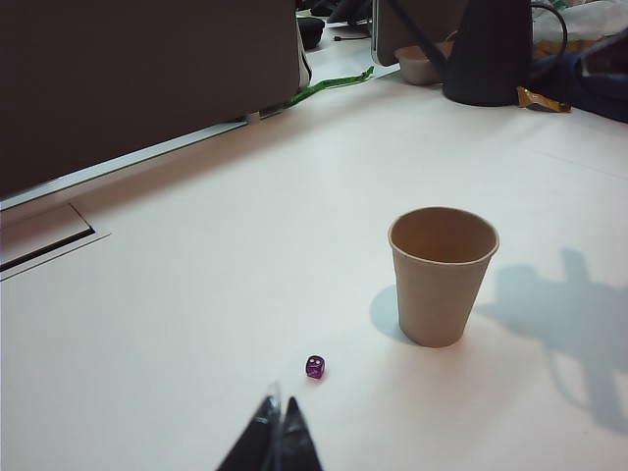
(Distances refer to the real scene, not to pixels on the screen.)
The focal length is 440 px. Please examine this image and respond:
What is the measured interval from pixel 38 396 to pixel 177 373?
10.2 centimetres

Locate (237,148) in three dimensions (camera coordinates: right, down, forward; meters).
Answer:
(-0.129, -0.134, 0.680)

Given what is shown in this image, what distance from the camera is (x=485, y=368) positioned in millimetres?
335

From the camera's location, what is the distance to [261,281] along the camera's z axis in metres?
0.43

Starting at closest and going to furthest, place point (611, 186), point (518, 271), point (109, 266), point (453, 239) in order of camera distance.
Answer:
point (453, 239) < point (518, 271) < point (109, 266) < point (611, 186)

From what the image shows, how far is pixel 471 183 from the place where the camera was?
56.0 centimetres

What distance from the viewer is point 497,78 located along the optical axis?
747 mm

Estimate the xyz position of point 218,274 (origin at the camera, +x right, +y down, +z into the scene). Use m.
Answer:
(-0.103, 0.037, 0.442)

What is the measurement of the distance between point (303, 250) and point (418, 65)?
553mm

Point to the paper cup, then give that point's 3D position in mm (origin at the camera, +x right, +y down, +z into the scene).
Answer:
[442,276], at (80, 26, 297)

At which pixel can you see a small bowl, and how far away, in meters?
[422,64], 0.846 meters

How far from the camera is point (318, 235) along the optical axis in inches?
19.19

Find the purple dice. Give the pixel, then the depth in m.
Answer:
[314,368], 0.332 m

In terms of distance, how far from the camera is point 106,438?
0.31 m

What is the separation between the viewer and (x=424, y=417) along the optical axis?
306 mm

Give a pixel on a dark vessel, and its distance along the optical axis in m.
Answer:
[486, 50], 0.733 m

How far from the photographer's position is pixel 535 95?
0.74 meters

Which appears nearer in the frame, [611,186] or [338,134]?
[611,186]

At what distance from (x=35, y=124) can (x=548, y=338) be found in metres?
0.59

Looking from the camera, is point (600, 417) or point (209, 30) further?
point (209, 30)

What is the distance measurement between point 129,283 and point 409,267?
283 millimetres
